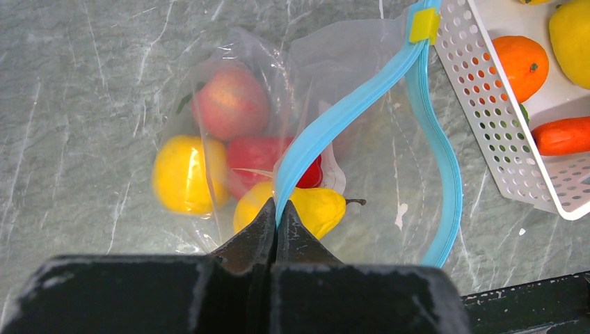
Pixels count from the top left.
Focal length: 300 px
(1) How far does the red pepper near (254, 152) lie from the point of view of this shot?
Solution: roughly 27.6 cm
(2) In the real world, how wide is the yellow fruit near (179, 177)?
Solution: roughly 6.3 cm
